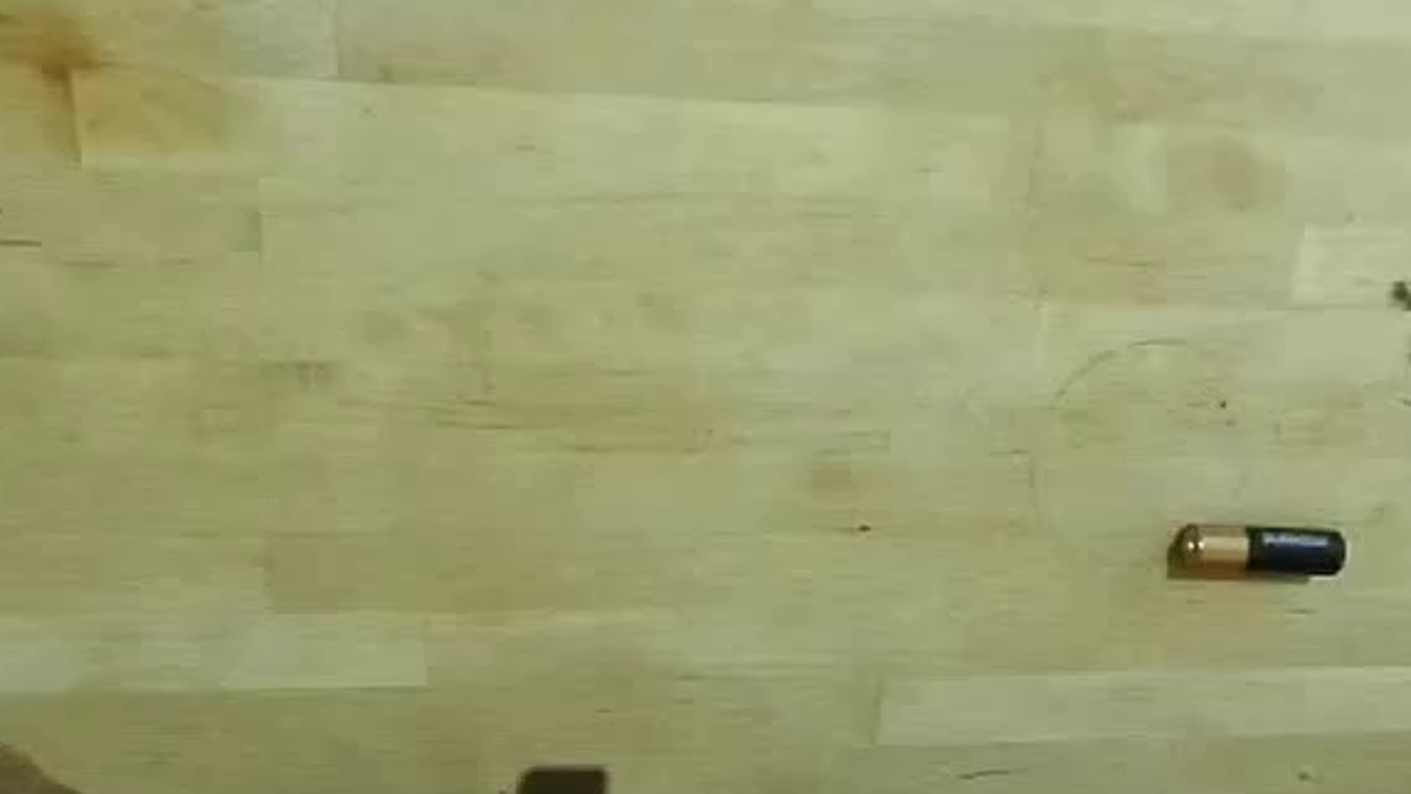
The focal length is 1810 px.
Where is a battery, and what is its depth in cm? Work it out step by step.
Position in the image: (1259, 551)
Endpoints: (1165, 552), (1348, 552)
Apparent size = 1348 - 1165 = 183 px
Real size: about 5.6 cm
Distance from the camera = focal length * real size / apparent size = 1810 * 5.6 / 183 = 55.4 cm
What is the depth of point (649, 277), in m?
0.472
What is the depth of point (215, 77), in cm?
42.9
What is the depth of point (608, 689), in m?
0.523
